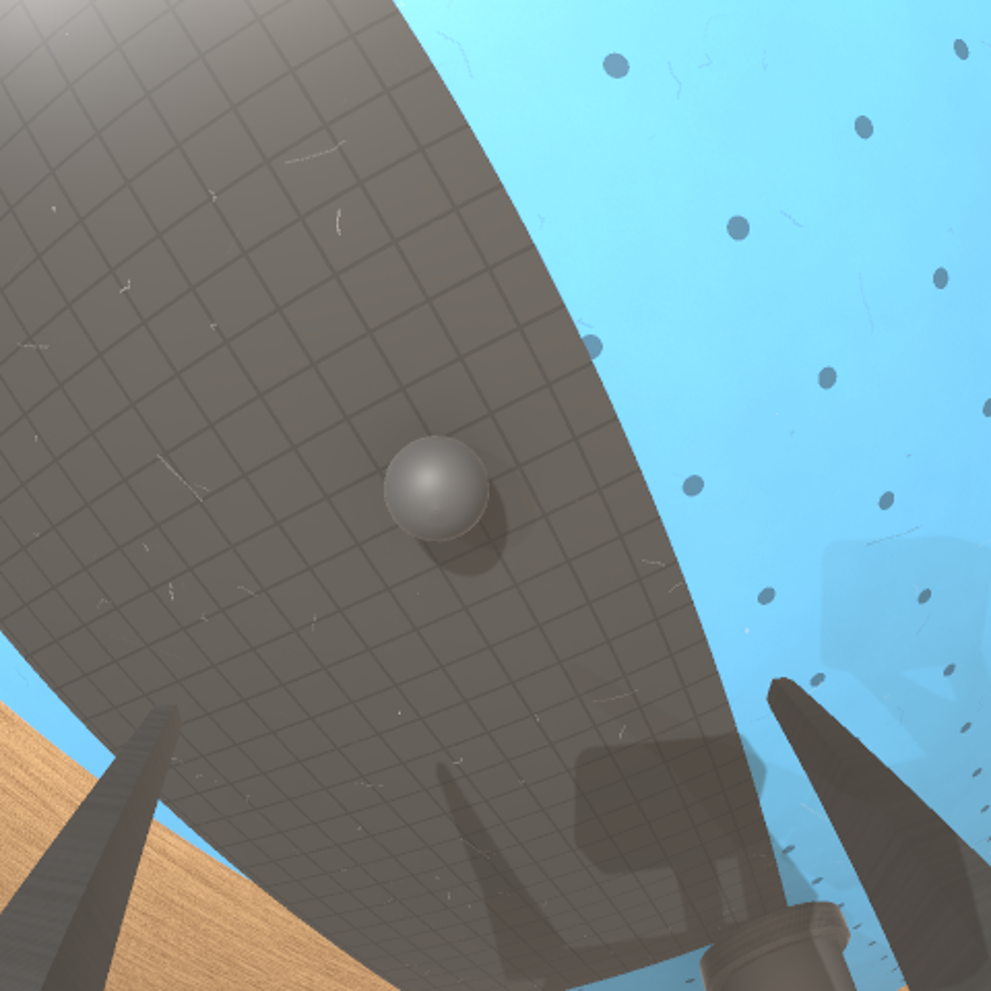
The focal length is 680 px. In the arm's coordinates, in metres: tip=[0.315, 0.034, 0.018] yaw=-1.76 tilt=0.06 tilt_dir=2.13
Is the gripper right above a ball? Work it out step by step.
Ball: pixel (436, 488)
Where the gripper would land: (467, 495)
Offset right in the picture: about -0.008 m
Offset up in the picture: about 0.003 m
Picture right, in the arm's axes = (cos(yaw), sin(yaw)) = (cos(-1.76), sin(-1.76)) = (-0.188, -0.982)
Picture up, in the arm's axes = (-sin(yaw), cos(yaw)) = (0.982, -0.188)
Move = offset right * picture right + offset up * picture up = -0.008 * (-0.188, -0.982) + 0.003 * (0.982, -0.188) = (0.004, 0.007) m
Goal = tip + move = (0.315, 0.034) + (0.004, 0.007) = (0.319, 0.041) m
Length of the move = sqrt(0.004^2 + 0.007^2) = 0.008 m
Lined up (within 0.02 m)? 0.008 < 0.02, so yes
